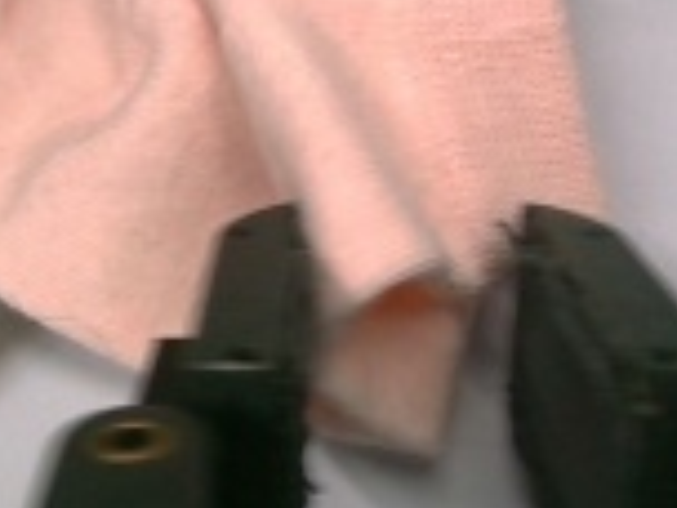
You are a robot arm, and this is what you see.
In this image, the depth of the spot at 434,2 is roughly 97 mm.
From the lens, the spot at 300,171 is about 89 mm away.
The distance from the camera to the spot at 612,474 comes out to 70 mm.
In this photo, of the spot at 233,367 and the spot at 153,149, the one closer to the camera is the spot at 233,367.
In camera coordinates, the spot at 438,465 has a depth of 106 mm.
